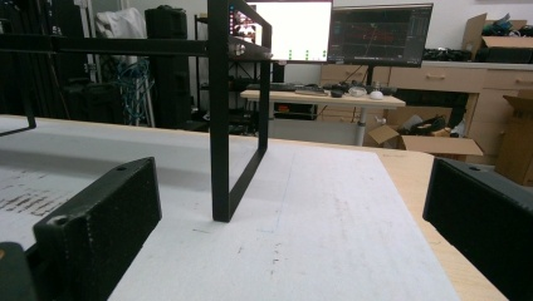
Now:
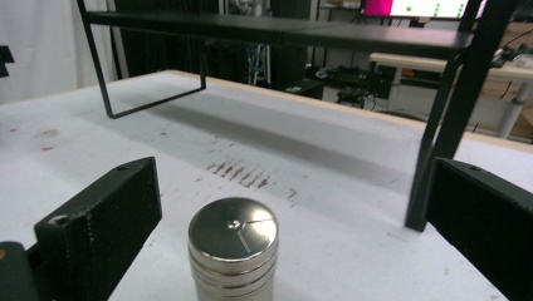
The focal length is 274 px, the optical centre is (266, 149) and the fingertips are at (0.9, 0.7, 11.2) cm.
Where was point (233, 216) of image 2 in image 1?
out of view
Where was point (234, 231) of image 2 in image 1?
out of view
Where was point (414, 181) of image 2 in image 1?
[237, 181]
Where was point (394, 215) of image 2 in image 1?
[207, 212]
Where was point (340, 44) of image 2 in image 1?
[111, 46]
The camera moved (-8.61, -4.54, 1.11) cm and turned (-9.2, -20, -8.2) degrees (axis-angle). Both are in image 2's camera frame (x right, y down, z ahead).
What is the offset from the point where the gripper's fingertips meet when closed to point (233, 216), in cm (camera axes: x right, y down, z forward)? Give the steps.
In image 1: out of view, so can't triangulate
Depth by eye ≈ 12.8 cm
Right of the camera = (x - centre x) · depth / focal length = (233 - 266) · 12.8 / 274 = -1.5 cm
Down from the camera = (y - centre y) · depth / focal length = (216 - 149) · 12.8 / 274 = 3.1 cm
From the fingertips = (right, down, depth) - fingertips = (-1.5, 3.1, 12.8) - (0.9, 0.7, 11.2) = (-2.4, 2.4, 1.6) cm
Between the fingers? no
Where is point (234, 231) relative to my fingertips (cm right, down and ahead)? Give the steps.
In image 1: out of view, so can't triangulate
Depth by eye ≈ 12.1 cm
Right of the camera = (x - centre x) · depth / focal length = (234 - 266) · 12.1 / 274 = -1.4 cm
Down from the camera = (y - centre y) · depth / focal length = (231 - 149) · 12.1 / 274 = 3.6 cm
From the fingertips = (right, down, depth) - fingertips = (-1.4, 3.6, 12.1) - (0.9, 0.7, 11.2) = (-2.3, 2.9, 0.9) cm
Between the fingers? no
